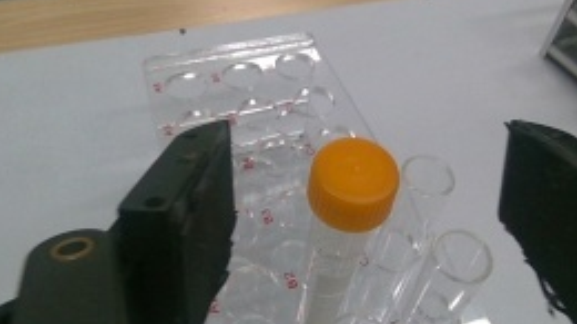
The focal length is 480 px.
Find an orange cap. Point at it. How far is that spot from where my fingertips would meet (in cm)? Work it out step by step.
Where the fingertips would meet: pixel (360, 180), depth ≈ 11.4 cm
Orange cap: pixel (353, 171), depth ≈ 11.1 cm
Ahead = object depth − fingertip depth = 11.1 − 11.4 = -0.3 cm
Right of the fingertips ≈ -0.2 cm
Down from the fingertips ≈ -0.2 cm
Total distance = √(ahead² + right² + down²) = √((-0.3)² + (-0.2)² + (-0.2)²) = 0.4 cm
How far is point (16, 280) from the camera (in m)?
0.211
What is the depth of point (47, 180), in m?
0.248
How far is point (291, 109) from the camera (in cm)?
19.7
